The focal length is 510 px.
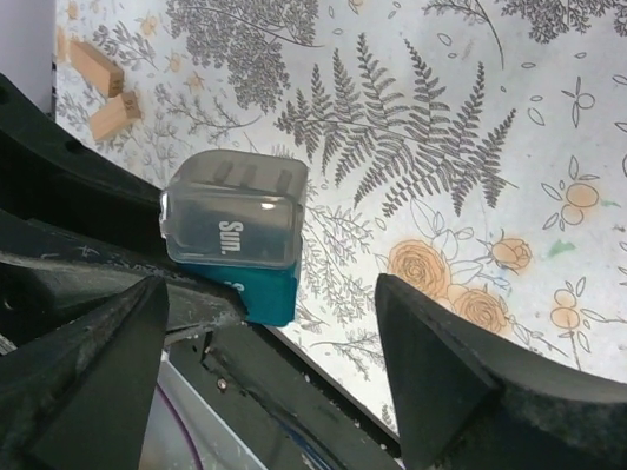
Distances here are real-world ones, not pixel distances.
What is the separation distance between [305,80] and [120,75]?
22.2 cm

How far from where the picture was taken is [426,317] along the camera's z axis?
4.21 inches

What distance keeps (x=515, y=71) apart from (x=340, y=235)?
142 millimetres

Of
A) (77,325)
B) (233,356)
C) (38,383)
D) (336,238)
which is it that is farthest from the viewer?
(233,356)

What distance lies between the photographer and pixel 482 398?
75 mm

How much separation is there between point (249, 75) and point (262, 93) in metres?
0.017

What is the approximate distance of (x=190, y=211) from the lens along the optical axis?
14.5 centimetres

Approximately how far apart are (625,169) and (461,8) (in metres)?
0.105

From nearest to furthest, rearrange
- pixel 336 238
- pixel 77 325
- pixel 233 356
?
pixel 77 325
pixel 336 238
pixel 233 356

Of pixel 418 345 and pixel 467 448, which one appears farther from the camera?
pixel 418 345

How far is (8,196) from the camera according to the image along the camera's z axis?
0.181 metres

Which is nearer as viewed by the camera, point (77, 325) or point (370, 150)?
point (77, 325)

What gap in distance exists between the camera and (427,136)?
0.912 feet

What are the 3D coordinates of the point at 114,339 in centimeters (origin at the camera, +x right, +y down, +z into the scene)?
(-3.9, 2.1, 9.8)

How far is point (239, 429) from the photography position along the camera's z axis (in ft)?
1.512

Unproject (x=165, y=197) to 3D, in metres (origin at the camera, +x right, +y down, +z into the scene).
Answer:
(-0.043, -0.011, 0.146)

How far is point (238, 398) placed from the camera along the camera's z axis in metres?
0.451

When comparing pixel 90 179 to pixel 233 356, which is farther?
pixel 233 356

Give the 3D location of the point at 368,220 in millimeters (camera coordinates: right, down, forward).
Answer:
(33, -9, 318)

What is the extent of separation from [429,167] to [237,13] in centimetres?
17.4

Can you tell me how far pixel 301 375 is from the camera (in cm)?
39.0

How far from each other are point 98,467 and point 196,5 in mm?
354

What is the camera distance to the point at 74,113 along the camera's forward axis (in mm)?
531
